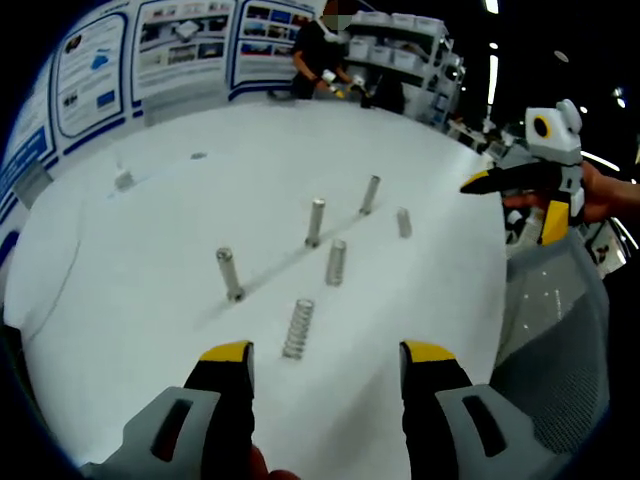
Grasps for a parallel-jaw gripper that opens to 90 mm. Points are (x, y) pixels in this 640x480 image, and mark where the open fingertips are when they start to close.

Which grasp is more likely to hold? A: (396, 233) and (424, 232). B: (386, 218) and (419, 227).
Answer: B

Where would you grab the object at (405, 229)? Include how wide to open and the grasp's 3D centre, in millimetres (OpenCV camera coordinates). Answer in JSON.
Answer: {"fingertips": [[391, 220], [413, 226]], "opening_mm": 37, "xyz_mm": [117, -31, 295]}

